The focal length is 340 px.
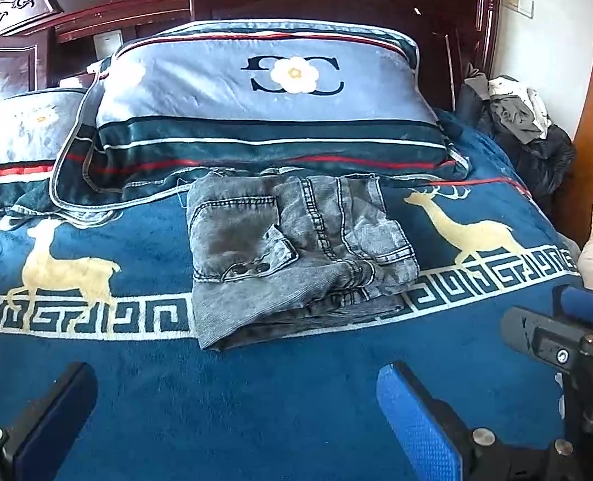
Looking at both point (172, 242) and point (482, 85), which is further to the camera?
point (482, 85)

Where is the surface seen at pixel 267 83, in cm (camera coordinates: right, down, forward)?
(-4.3, -28.1, 55.7)

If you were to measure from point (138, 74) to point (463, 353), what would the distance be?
647mm

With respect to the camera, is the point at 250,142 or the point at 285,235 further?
the point at 250,142

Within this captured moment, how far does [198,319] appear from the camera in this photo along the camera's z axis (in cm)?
28.7

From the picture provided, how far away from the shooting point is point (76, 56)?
25.62 inches

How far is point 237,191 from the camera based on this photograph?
38.2cm

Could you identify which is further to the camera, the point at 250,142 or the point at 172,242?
the point at 250,142

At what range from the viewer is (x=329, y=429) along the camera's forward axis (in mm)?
251

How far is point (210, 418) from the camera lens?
0.245 meters

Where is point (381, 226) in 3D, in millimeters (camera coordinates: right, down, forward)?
(96, -16, 374)

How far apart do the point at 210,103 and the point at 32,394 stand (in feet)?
1.640

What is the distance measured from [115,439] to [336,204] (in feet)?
1.111

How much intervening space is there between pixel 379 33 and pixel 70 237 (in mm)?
787

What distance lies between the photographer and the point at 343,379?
0.290m

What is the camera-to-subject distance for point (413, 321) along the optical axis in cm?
35.2

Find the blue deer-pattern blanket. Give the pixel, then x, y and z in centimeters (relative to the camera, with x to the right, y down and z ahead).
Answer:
(241,409), at (-4.2, 14.2, 25.5)

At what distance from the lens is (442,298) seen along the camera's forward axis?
381mm
